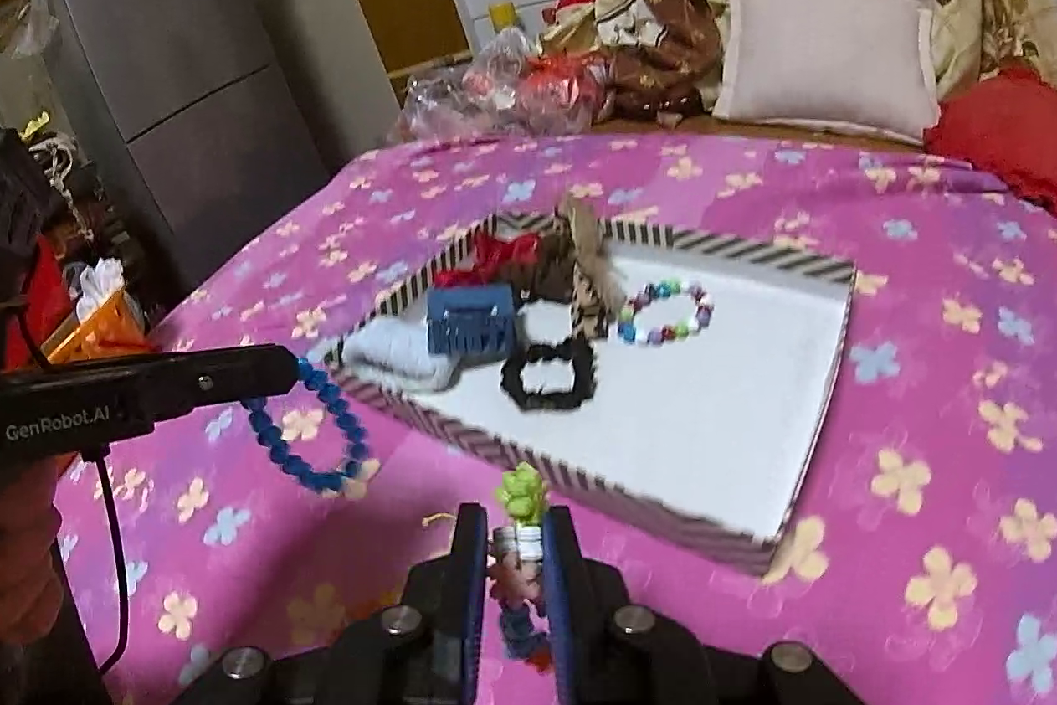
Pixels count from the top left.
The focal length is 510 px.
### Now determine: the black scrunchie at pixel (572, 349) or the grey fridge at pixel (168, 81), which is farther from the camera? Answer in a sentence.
Of the pair the black scrunchie at pixel (572, 349) and the grey fridge at pixel (168, 81), the one farther out is the grey fridge.

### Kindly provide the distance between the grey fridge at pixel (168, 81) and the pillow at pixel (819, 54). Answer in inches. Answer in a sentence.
Between the grey fridge at pixel (168, 81) and the pillow at pixel (819, 54), the distance is 58.2 inches.

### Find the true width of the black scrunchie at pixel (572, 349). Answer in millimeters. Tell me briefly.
The black scrunchie at pixel (572, 349) measures 63 millimeters across.

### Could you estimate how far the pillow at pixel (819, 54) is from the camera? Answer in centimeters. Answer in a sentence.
In this image, the depth of the pillow at pixel (819, 54) is roughly 59.5 centimeters.

